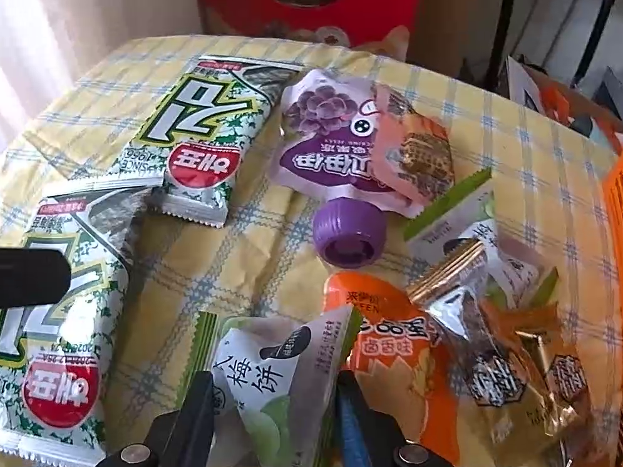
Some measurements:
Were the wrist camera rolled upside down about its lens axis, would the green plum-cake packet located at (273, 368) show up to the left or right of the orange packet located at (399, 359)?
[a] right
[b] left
[a] right
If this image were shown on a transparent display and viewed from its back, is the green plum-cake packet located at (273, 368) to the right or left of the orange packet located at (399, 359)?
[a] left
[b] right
[b] right
